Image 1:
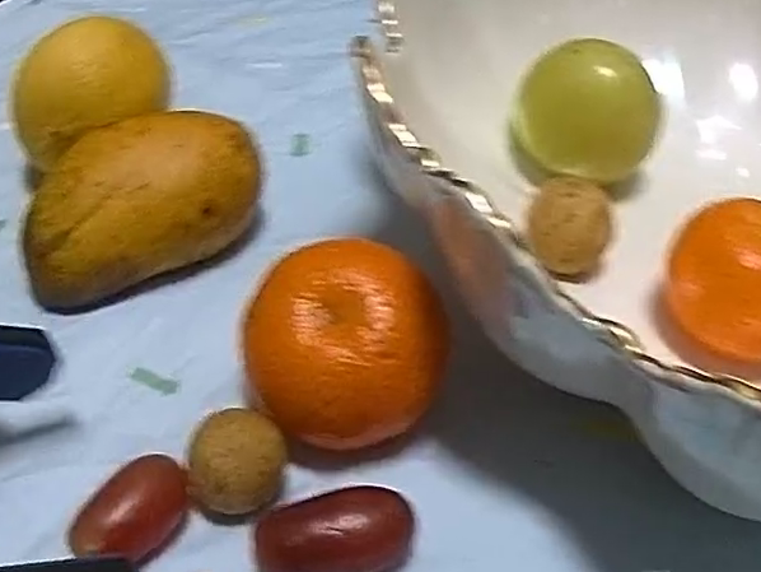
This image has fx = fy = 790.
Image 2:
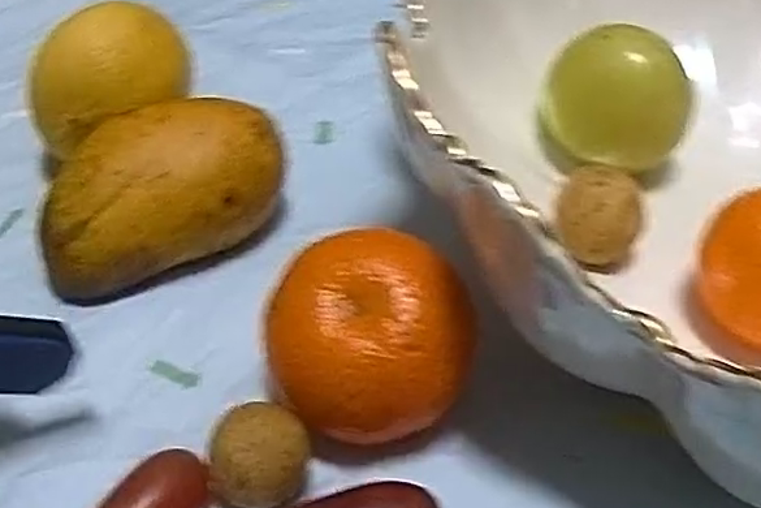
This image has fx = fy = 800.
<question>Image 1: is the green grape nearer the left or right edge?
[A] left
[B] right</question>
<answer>[B] right</answer>
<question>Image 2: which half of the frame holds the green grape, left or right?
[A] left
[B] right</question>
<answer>[B] right</answer>
